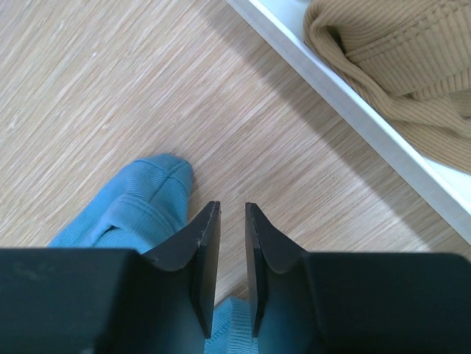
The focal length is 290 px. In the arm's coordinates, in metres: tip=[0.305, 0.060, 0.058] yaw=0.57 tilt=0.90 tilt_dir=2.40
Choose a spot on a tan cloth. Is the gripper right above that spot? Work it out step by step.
Tan cloth: pixel (401, 51)
Going straight down, the gripper lands at: (254, 202)
Offset right in the picture: about 0.070 m
Offset up in the picture: about 0.060 m
Picture right, in the arm's axes = (cos(yaw), sin(yaw)) = (cos(0.57), sin(0.57)) = (0.842, 0.540)
Picture up, in the arm's axes = (-sin(yaw), cos(yaw)) = (-0.540, 0.842)
Move = offset right * picture right + offset up * picture up = 0.070 * (0.842, 0.540) + 0.060 * (-0.540, 0.842) = (0.027, 0.088) m
Goal = tip + move = (0.305, 0.060) + (0.027, 0.088) = (0.332, 0.148) m
Distance to move = sqrt(0.027^2 + 0.088^2) = 0.092 m
Lined up (within 0.02 m)? 0.092 >= 0.02, so no
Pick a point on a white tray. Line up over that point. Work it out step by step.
White tray: pixel (444, 186)
Going straight down, the gripper lands at: (254, 202)
Offset right in the picture: about 0.089 m
Offset up in the picture: about 0.015 m
Picture right, in the arm's axes = (cos(yaw), sin(yaw)) = (cos(0.57), sin(0.57)) = (0.842, 0.540)
Picture up, in the arm's axes = (-sin(yaw), cos(yaw)) = (-0.540, 0.842)
Move = offset right * picture right + offset up * picture up = 0.089 * (0.842, 0.540) + 0.015 * (-0.540, 0.842) = (0.067, 0.061) m
Goal = tip + move = (0.305, 0.060) + (0.067, 0.061) = (0.372, 0.121) m
Distance to move = sqrt(0.067^2 + 0.061^2) = 0.091 m
Lined up already (within 0.02 m)? 0.091 >= 0.02, so no
